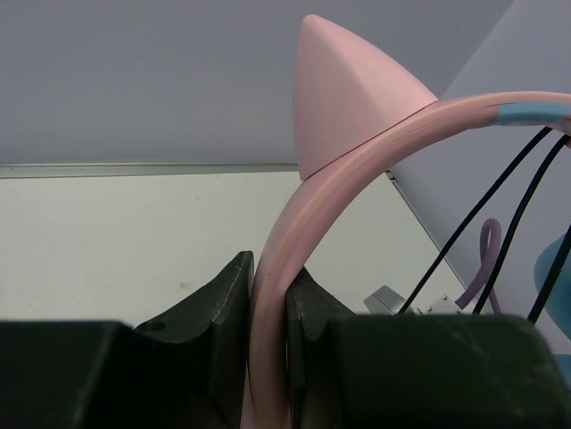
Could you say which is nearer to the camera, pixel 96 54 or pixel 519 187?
pixel 96 54

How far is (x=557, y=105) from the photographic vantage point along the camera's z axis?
9.8 cm

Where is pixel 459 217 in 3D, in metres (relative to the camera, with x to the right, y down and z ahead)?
(0.455, -0.006, 0.885)

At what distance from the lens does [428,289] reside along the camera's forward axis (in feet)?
2.540

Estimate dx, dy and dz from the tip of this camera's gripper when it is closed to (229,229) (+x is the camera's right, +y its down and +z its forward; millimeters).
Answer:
(-98, 2, 548)

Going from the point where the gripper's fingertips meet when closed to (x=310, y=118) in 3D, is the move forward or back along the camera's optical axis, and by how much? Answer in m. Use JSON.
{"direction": "back", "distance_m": 0.033}

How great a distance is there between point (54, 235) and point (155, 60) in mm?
332

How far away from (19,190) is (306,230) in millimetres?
682

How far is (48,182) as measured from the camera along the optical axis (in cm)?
62.7

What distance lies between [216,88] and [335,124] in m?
0.599

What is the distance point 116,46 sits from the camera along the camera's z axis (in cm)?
52.9

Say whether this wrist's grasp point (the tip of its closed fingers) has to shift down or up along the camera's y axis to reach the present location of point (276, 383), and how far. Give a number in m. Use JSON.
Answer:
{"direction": "down", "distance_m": 0.033}

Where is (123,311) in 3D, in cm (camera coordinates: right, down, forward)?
(-24.2, 14.0, 52.9)

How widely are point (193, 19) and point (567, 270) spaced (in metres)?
0.570

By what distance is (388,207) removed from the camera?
35.88 inches

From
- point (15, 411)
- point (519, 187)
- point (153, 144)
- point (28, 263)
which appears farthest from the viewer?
point (519, 187)

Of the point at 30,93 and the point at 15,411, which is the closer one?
the point at 15,411

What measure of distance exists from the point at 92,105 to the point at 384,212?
0.682 m

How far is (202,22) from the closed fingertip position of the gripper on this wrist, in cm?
52.6

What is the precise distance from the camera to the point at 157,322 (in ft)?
0.254

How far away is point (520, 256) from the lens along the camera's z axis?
765 millimetres

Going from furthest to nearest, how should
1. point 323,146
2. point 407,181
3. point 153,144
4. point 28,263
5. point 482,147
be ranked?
1. point 407,181
2. point 482,147
3. point 153,144
4. point 28,263
5. point 323,146

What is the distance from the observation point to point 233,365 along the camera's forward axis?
0.091m

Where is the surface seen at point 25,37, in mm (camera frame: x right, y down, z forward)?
(-356, -253, 479)

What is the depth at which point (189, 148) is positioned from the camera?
0.747 meters

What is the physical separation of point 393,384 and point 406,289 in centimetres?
77.7
